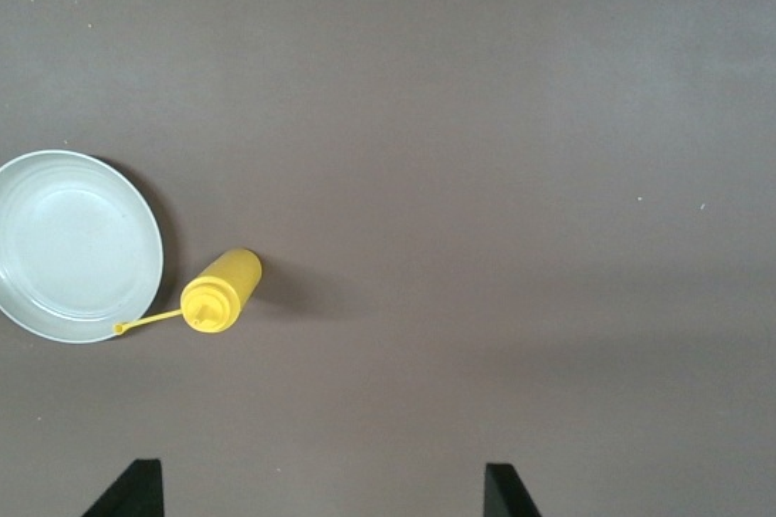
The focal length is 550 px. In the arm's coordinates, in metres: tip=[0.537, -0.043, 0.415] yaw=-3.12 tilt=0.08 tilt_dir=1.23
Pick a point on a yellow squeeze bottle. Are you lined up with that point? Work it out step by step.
Yellow squeeze bottle: pixel (213, 297)
Spot straight below the gripper: (361, 257)
Error right in the image ≈ -0.111 m
Error up in the image ≈ -0.008 m
Image right, in the arm's axes = (cos(yaw), sin(yaw)) = (cos(-3.12), sin(-3.12)) = (-1.000, -0.022)
Image up, in the arm's axes = (-sin(yaw), cos(yaw)) = (0.022, -1.000)
Move = error right × image right + error up × image up = -0.111 × (-1.000, -0.022) + (-0.008) × (0.022, -1.000) = (0.111, 0.010) m
Goal = tip + move = (0.537, -0.043) + (0.111, 0.010) = (0.648, -0.033) m
Distance to move = √(0.111² + 0.010²) = 0.111 m
Lined up (within 0.02 m)? 0.111 ≥ 0.02, so no
